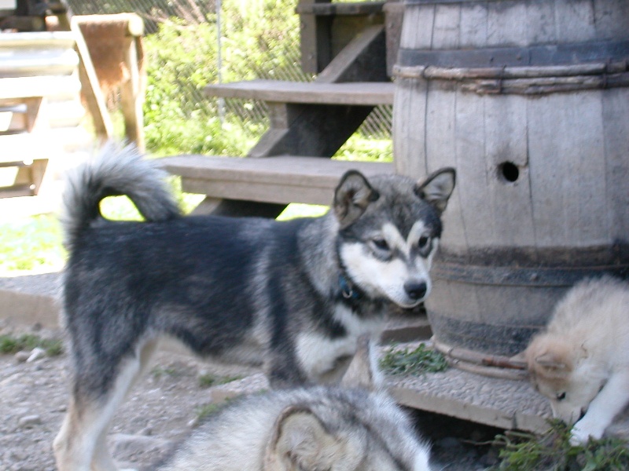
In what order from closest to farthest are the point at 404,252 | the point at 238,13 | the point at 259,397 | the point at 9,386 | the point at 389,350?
the point at 259,397 < the point at 404,252 < the point at 389,350 < the point at 9,386 < the point at 238,13

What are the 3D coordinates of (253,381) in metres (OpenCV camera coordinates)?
(-0.31, 0.74, 4.96)

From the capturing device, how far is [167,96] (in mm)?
14477

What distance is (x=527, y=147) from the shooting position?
408 centimetres

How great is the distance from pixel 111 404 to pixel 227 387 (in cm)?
72

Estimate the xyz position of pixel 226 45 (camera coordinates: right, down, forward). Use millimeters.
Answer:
(-1298, -2799, 14422)

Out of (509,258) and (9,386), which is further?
(9,386)

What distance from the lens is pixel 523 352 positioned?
4254mm

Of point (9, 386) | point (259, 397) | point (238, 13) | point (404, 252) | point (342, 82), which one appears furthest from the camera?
point (238, 13)

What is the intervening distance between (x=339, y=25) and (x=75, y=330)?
399 centimetres

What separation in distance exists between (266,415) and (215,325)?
2212 millimetres

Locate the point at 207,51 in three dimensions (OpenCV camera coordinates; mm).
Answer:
(-1623, -2788, 14859)

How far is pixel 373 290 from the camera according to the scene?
4.20 metres

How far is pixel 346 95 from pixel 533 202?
2438 millimetres

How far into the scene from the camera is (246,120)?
13938mm

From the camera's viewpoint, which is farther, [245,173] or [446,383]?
[245,173]

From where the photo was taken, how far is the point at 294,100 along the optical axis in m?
6.62

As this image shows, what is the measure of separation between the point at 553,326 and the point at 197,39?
11.8 meters

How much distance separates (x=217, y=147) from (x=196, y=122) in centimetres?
109

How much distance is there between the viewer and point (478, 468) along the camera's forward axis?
439 cm

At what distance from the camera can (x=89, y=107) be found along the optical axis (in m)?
11.0

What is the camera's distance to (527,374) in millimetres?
4137

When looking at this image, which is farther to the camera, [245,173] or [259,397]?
[245,173]
